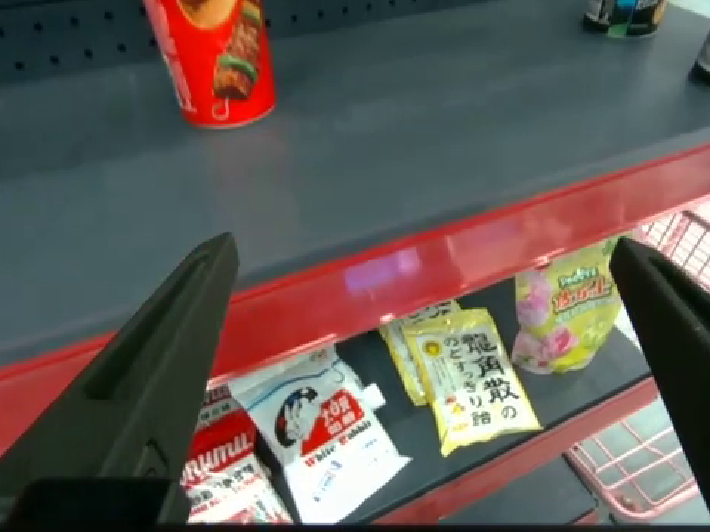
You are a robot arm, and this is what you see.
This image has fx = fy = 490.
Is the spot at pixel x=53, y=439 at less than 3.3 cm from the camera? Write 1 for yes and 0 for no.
0

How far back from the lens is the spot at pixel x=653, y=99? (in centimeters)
approx. 32.6 cm

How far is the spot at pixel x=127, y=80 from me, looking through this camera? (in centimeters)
approx. 40.6 cm

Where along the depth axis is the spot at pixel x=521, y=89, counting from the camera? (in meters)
approx. 0.351 m

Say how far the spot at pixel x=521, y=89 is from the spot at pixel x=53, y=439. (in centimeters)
approx. 35.9 cm

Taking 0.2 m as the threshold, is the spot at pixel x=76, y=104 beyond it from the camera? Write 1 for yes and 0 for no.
1

